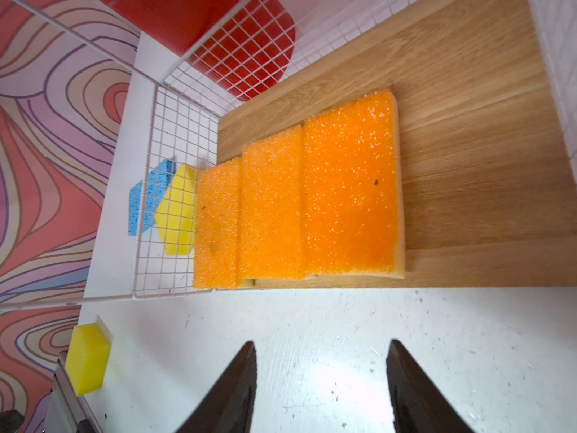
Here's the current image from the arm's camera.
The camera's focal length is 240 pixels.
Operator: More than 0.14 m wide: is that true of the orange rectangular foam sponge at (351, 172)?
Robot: no
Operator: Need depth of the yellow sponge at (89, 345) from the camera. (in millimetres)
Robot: Along the camera's viewing axis, the yellow sponge at (89, 345) is 393 mm out.
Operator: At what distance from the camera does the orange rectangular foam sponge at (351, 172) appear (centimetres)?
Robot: Seen from the camera, the orange rectangular foam sponge at (351, 172) lies at a depth of 16.4 cm.
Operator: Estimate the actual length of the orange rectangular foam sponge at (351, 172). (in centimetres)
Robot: The object referred to as the orange rectangular foam sponge at (351, 172) is roughly 11.1 cm long.
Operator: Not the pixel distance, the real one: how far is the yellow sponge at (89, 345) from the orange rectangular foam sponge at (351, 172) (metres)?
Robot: The distance separating the yellow sponge at (89, 345) and the orange rectangular foam sponge at (351, 172) is roughly 0.507 m.
